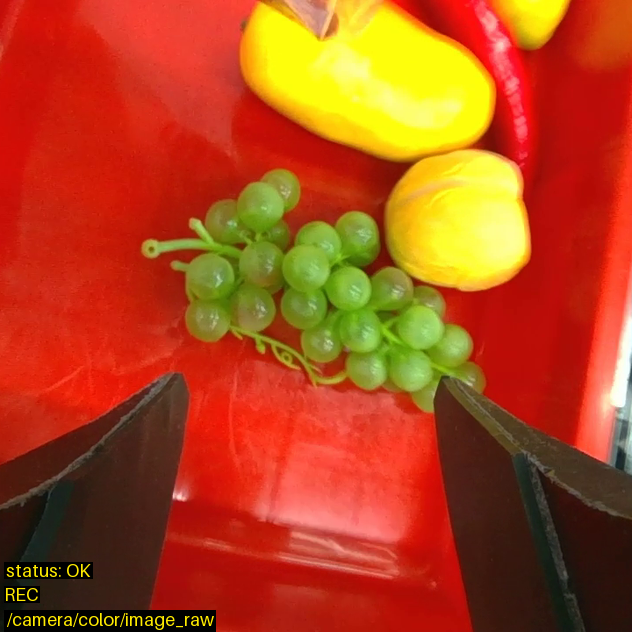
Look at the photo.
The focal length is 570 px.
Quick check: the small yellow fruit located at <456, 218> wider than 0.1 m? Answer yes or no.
no
